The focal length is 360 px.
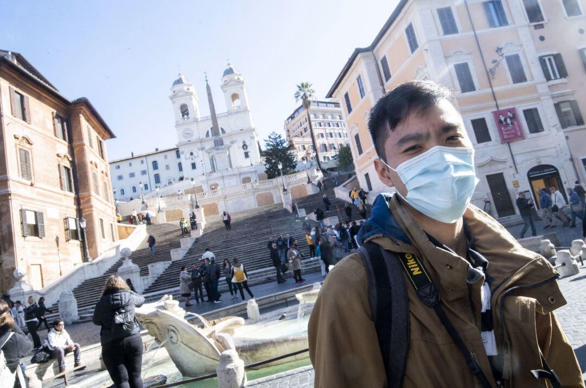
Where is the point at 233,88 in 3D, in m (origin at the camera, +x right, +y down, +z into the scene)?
(-12.69, -22.54, 77.75)

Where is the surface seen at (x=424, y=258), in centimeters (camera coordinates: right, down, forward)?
(52, 25, 143)

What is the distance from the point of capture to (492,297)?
1360mm

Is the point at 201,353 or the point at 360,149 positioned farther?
the point at 360,149

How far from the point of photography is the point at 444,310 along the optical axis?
1348mm

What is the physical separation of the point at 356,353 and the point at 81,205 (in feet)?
93.2

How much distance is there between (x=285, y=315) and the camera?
915 centimetres

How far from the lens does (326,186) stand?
41188mm

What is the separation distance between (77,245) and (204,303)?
45.9ft

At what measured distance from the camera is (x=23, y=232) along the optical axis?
62.8 feet

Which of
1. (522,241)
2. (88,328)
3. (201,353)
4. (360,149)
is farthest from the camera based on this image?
(360,149)

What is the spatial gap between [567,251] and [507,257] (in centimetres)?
874

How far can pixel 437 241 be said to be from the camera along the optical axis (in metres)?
1.55

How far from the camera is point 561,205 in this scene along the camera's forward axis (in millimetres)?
14805

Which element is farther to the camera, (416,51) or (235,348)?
(416,51)

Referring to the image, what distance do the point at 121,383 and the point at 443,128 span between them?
15.1 feet

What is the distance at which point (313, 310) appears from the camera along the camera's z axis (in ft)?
4.32

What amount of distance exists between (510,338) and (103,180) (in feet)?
110

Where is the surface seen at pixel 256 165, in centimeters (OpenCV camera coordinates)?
(-623, -485, 6194)

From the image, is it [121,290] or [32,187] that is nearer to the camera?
[121,290]

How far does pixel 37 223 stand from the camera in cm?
2036

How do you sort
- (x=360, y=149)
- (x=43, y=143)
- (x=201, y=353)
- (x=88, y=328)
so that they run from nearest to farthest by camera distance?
(x=201, y=353), (x=88, y=328), (x=43, y=143), (x=360, y=149)

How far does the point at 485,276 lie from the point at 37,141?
26611 millimetres
